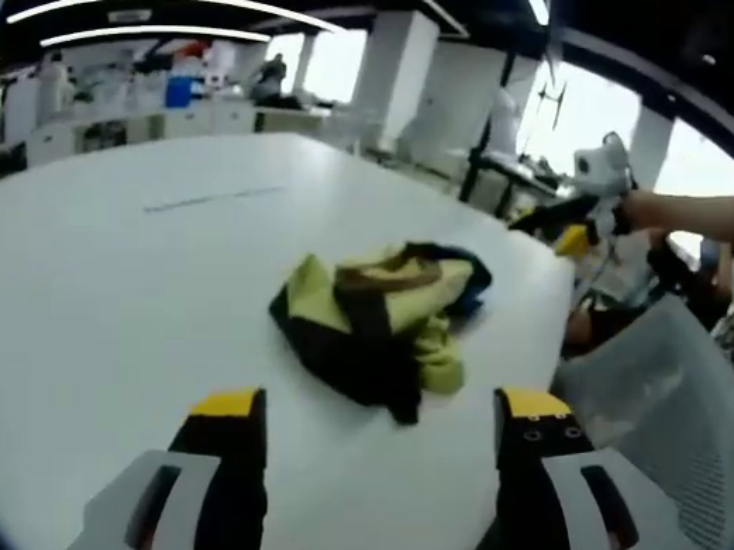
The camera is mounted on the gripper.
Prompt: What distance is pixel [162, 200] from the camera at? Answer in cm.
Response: 42.4 centimeters

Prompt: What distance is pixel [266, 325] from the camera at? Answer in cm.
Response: 27.0 centimeters

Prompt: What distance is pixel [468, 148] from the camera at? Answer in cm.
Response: 422.5 centimeters

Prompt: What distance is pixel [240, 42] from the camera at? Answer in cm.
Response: 460.7 centimeters

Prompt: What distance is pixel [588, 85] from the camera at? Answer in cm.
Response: 283.2 centimeters

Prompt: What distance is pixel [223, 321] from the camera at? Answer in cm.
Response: 25.8 centimeters

